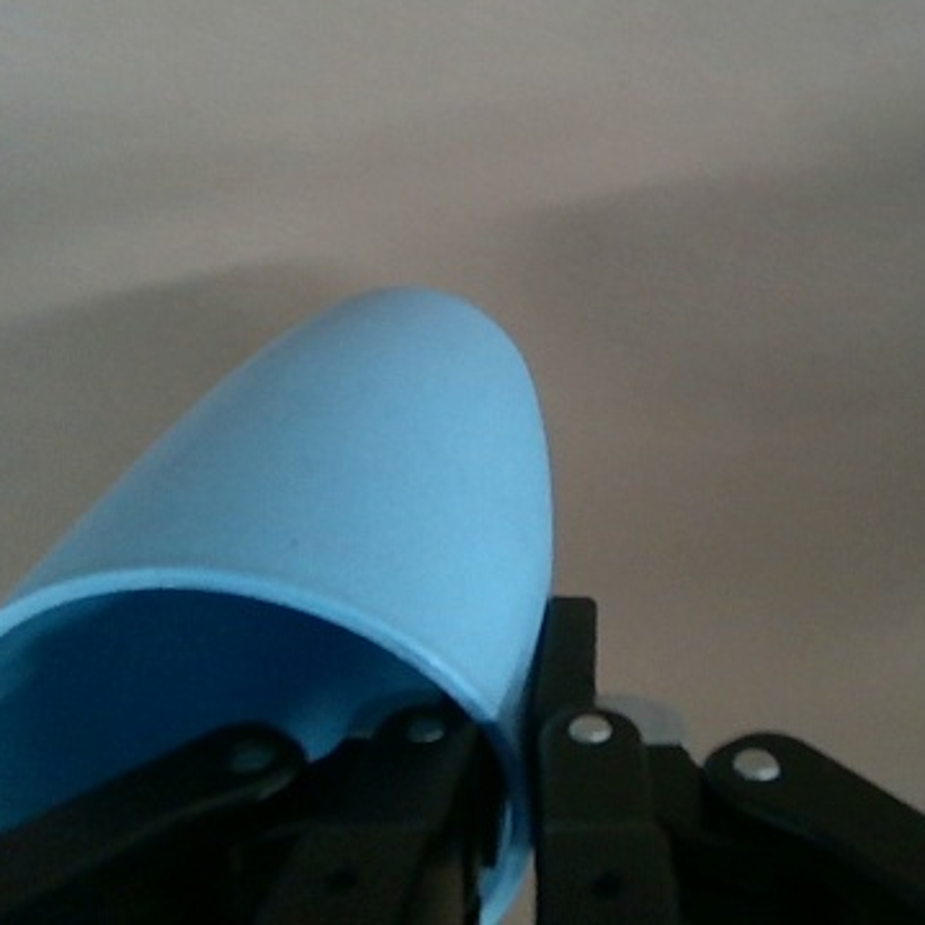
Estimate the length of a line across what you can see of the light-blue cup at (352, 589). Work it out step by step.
Real size ≈ 6.1 cm
Edges: (59, 542), (540, 619)
Size in the image = √((540 - 59)² + (619 - 542)²) = 487 px
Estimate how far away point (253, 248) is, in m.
0.283
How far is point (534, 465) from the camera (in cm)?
16.8
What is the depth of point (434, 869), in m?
0.094
